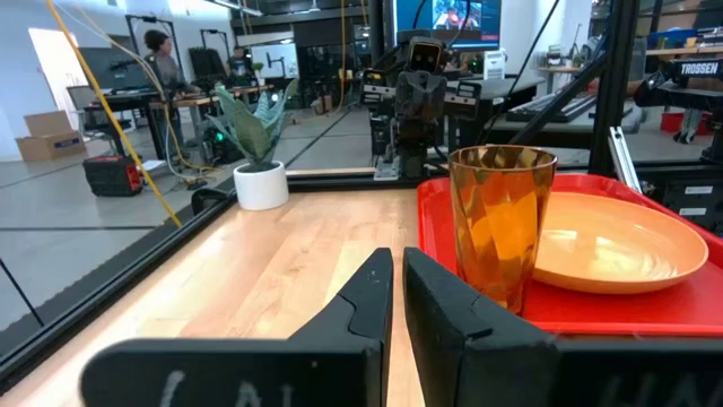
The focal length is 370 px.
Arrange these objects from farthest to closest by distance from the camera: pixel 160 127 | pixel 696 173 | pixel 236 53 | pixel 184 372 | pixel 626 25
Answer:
pixel 236 53 → pixel 160 127 → pixel 696 173 → pixel 626 25 → pixel 184 372

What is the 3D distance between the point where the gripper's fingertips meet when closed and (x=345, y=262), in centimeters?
38.6

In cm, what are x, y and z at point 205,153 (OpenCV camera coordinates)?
(-195.7, -66.1, 446.9)

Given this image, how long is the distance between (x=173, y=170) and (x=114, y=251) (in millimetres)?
1817

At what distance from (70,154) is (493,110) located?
609.6 centimetres

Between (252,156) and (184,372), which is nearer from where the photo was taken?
(184,372)

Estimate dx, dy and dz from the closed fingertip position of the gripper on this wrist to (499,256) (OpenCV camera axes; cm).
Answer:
(11.1, 2.5, 21.8)

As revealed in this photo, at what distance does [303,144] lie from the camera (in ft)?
16.127

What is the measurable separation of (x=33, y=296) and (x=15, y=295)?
0.113 meters

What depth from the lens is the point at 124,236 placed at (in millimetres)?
2707

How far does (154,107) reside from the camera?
409.1 centimetres

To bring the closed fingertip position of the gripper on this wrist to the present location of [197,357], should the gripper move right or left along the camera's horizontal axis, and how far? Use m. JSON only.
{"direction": "left", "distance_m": 0.026}

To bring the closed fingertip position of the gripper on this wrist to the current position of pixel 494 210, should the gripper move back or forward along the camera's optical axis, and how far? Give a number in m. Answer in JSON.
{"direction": "forward", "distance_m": 0.198}

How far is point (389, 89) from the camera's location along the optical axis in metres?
0.573

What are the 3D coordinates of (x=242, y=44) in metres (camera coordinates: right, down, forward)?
(-1.788, -2.374, 5.316)

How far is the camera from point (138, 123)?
464.1 centimetres

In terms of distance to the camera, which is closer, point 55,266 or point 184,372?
point 184,372

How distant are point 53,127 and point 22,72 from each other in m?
0.717

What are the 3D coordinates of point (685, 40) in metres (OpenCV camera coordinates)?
(3.983, -2.074, 4.502)

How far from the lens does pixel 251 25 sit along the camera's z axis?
530.1cm

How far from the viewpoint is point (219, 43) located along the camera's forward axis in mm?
5304

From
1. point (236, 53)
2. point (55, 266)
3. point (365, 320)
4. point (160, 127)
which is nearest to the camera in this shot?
point (365, 320)

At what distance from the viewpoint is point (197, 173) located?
4089mm

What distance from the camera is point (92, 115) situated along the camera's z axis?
463.9 cm

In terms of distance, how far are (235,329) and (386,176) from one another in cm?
46.7

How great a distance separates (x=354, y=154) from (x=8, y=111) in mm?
4554
